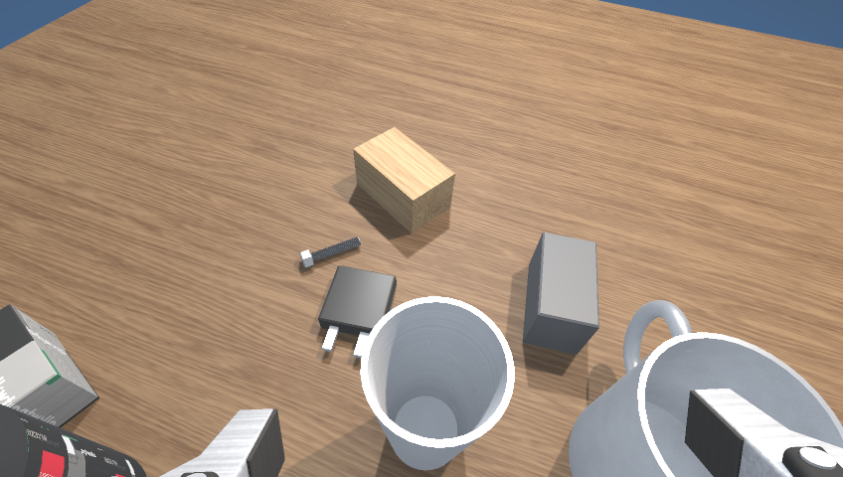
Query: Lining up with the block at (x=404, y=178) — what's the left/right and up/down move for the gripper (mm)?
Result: left: 29 mm, up: 30 mm
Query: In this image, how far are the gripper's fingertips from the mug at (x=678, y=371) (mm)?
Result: approx. 198 mm
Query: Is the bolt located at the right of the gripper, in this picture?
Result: no
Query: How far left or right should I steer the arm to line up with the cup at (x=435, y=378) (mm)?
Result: left: 6 mm
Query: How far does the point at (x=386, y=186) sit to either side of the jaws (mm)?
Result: left: 44 mm
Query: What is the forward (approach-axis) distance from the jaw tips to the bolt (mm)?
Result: approx. 243 mm
